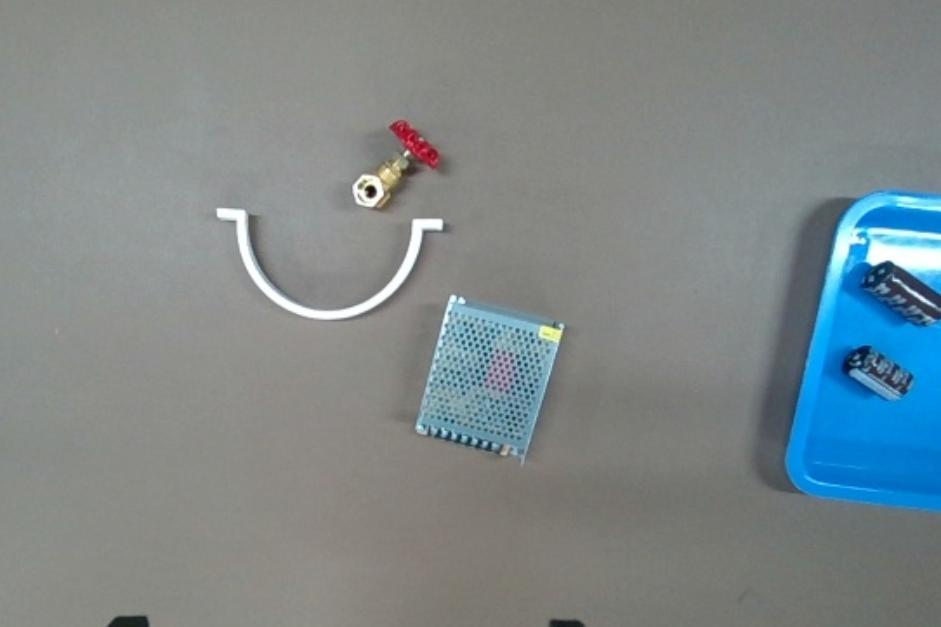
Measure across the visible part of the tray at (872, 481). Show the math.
Real span ≈ 26.1 cm
Edge pixels: (862, 198), (862, 501)
Span in the image = 501 - 198 = 303 px
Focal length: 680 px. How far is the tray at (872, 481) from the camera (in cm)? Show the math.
Distance from the camera = focal length × real span / span in the image = 680 × 26.1 / 303 = 58.6 cm
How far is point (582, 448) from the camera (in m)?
0.63
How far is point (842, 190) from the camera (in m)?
0.58
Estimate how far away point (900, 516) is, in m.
0.62
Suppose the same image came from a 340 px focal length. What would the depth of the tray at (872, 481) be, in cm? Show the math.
Distance from the camera = focal length × real span / span in the image = 340 × 26.1 / 303 = 29.3 cm
